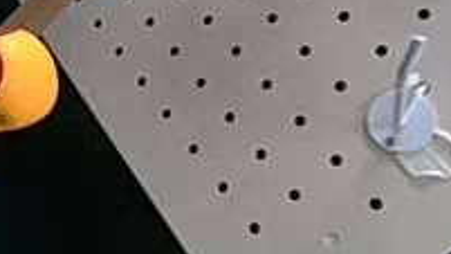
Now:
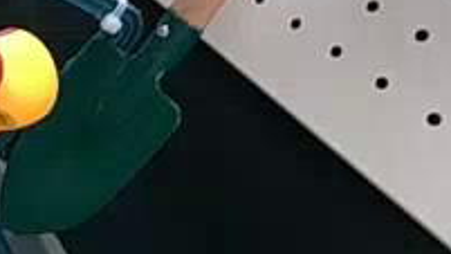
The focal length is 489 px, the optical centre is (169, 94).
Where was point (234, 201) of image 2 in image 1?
[48, 186]
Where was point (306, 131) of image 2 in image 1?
[110, 140]
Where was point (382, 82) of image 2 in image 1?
[168, 112]
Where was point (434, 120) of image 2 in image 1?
[195, 149]
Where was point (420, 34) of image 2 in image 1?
[201, 81]
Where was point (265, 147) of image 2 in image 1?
[79, 147]
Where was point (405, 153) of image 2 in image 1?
[169, 171]
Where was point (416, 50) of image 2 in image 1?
[194, 93]
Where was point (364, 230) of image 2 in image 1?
[134, 223]
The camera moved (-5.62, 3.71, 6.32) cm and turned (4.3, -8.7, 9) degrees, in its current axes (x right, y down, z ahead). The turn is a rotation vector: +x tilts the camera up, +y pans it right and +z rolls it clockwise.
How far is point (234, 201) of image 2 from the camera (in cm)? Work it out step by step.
In image 1: (48, 186)
Lens distortion: small
With the camera's turn undone = (48, 186) rotated by (-4.3, 8.7, -9) degrees = (141, 234)
Disparity in x = 141 − 234 = -93 px
Pixels from centre = 141 − 169 = -28 px
Depth = (focal length × move right − pixels from centre × move ahead) / disparity = (489 × (-5.62) − (-28) × 6.32) / (-93) = (-2748.18 − (-176.96)) / (-93) = -2571.22 / (-93) = 27.6 cm
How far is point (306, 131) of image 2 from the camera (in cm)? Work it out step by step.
In image 1: (110, 140)
Lens distortion: small
With the camera's turn undone = (110, 140) rotated by (-4.3, 8.7, -9) degrees = (195, 180)
Disparity in x = 195 − 306 = -111 px
Pixels from centre = 195 − 169 = 26 px
Depth = (focal length × move right − pixels from centre × move ahead) / disparity = (489 × (-5.62) − 26 × 6.32) / (-111) = (-2748.18 − 164.32) / (-111) = -2912.5 / (-111) = 26.2 cm
